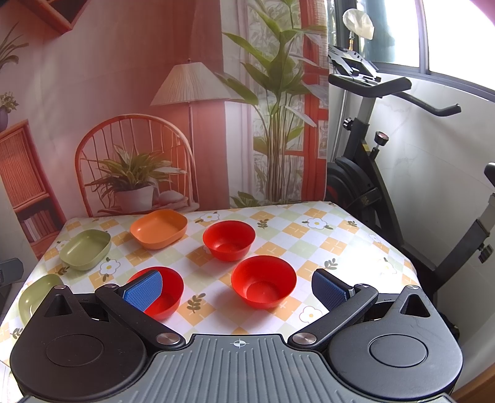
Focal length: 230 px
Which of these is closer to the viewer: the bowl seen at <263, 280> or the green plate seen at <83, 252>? The bowl.
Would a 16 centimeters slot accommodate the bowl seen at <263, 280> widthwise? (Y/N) Y.
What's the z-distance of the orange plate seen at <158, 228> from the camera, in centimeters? Roughly 63.4 centimeters.
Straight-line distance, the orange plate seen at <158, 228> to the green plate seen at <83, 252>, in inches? Roughly 9.3 inches.
